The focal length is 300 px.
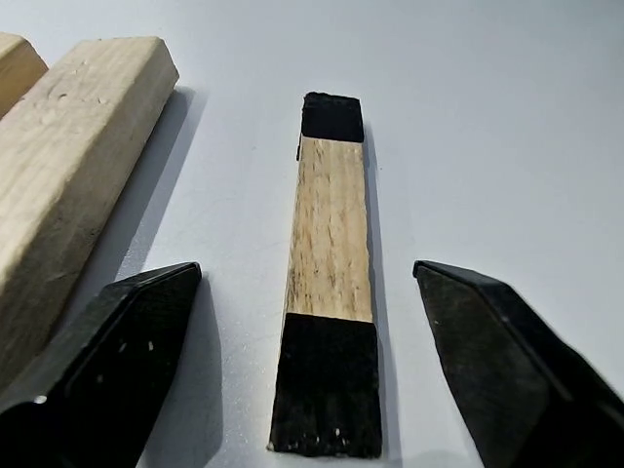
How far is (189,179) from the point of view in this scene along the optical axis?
114 millimetres

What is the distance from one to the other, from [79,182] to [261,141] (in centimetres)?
6.8

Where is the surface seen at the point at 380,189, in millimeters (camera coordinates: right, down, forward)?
(29, -26, 120)

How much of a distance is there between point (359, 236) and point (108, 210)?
84 millimetres

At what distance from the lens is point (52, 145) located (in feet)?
0.29

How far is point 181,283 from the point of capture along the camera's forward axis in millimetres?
82

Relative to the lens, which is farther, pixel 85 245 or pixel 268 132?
pixel 268 132

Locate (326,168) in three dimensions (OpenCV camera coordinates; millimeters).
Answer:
(6, -31, 109)

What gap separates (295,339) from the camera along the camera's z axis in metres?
0.08

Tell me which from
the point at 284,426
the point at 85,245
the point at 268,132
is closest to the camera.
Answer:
the point at 284,426

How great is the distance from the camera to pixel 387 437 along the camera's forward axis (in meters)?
0.08

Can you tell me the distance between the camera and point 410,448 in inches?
3.01

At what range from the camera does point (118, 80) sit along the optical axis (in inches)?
4.21

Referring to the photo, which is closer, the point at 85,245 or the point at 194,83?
the point at 85,245

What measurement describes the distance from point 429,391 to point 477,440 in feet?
0.05

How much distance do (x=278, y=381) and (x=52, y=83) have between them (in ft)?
0.42

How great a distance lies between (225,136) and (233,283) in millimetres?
69

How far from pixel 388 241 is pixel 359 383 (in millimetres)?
53

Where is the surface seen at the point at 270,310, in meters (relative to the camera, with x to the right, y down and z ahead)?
(-0.012, 0.018, 0.093)

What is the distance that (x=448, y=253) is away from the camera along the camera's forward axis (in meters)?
0.11

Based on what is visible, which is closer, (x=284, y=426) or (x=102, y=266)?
(x=284, y=426)

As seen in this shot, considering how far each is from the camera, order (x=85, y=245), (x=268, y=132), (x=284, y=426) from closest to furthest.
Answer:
(x=284, y=426), (x=85, y=245), (x=268, y=132)

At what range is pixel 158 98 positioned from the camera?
0.12 metres
